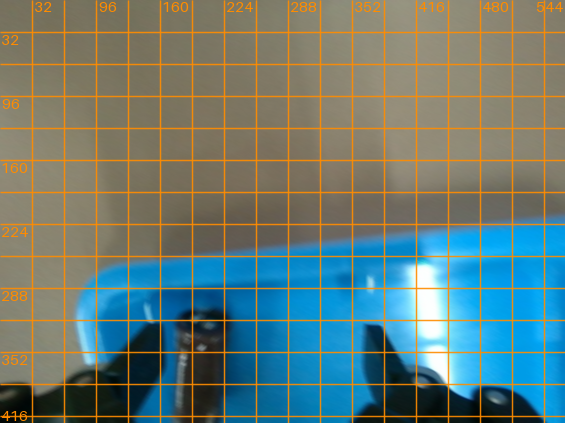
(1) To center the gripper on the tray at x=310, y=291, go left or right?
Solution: right
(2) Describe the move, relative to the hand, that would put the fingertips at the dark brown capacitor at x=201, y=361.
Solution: left: 3.4 centimeters, down: 1.8 centimeters and forward: 1.6 centimeters
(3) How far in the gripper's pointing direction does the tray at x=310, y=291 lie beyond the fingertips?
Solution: 2.4 centimeters
